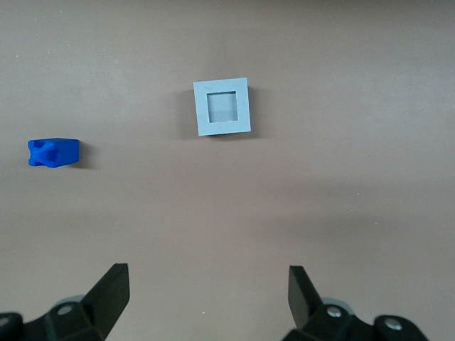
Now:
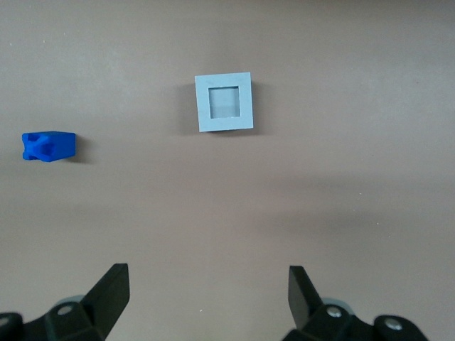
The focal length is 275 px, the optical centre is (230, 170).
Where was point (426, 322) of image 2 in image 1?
[428, 321]
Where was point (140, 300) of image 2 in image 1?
[143, 303]
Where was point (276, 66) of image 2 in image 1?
[272, 71]
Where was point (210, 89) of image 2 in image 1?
[208, 95]
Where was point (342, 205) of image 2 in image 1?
[340, 206]
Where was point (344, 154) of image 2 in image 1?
[341, 155]
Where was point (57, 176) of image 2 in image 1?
[61, 181]
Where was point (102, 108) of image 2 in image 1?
[105, 115]
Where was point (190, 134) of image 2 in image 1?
[189, 138]
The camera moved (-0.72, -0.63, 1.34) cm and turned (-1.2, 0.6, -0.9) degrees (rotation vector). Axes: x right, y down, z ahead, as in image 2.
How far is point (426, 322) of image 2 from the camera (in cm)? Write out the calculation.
Match in image 1: (428, 321)
Lens distortion: small
Without the rotation = (428, 321) rotated by (1.2, -0.6, 0.9) degrees = (419, 316)
Disparity in x = 419 − 426 = -7 px, too small to triangulate
Depth ≈ 62.2 cm
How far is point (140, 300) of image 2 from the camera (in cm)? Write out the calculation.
Match in image 1: (143, 303)
Lens distortion: small
Without the rotation = (143, 303) rotated by (1.2, -0.6, 0.9) degrees = (139, 295)
Disparity in y = 295 − 300 = -5 px, too small to triangulate
Depth ≈ 60.1 cm
